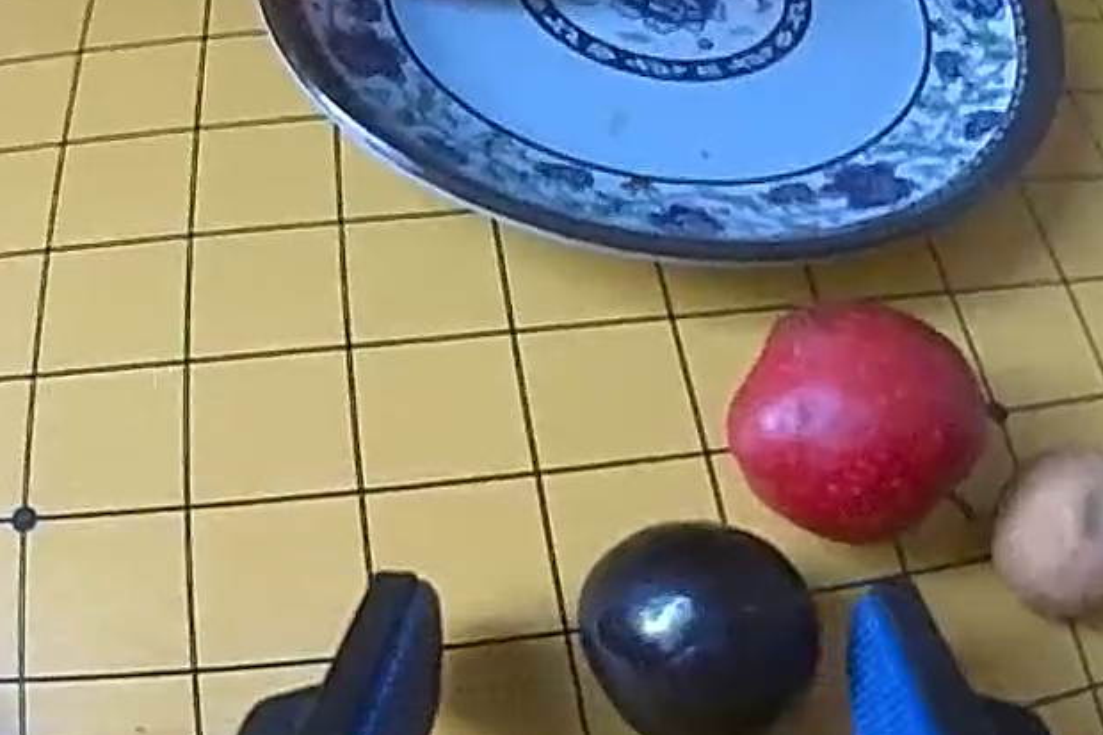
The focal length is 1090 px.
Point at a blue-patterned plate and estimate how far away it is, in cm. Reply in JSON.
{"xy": [664, 161], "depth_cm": 17.2}
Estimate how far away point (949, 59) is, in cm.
19.4
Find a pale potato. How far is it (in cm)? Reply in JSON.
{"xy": [1073, 534], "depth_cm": 12.9}
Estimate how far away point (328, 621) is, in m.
0.129
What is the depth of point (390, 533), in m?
0.137
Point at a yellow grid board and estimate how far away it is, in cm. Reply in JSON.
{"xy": [112, 214], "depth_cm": 15.6}
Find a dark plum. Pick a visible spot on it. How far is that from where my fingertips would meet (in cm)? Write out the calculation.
Where the fingertips would meet: at (634, 607), depth ≈ 13.1 cm
Dark plum: at (700, 641), depth ≈ 11.0 cm
Ahead = object depth − fingertip depth = 11.0 − 13.1 = -2.1 cm
Right of the fingertips ≈ 0.7 cm
Down from the fingertips ≈ -0.2 cm
Straight-line distance = √(ahead² + right² + down²) = √((-2.1)² + 0.7² + (-0.2)²) = 2.2 cm
